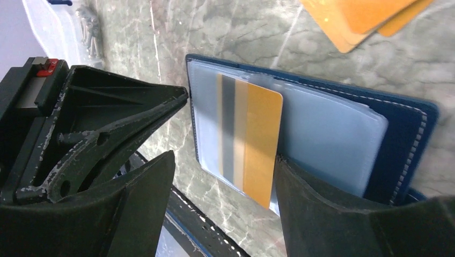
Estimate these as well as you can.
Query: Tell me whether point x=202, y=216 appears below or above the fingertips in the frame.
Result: Point x=202, y=216 appears below the fingertips in the frame.
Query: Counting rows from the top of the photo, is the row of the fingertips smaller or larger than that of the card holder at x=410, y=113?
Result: The row number is larger for the fingertips.
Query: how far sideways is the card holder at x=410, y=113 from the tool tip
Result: Best guess: 7.8 centimetres right.
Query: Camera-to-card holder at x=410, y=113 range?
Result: Depth: 9.3 centimetres.
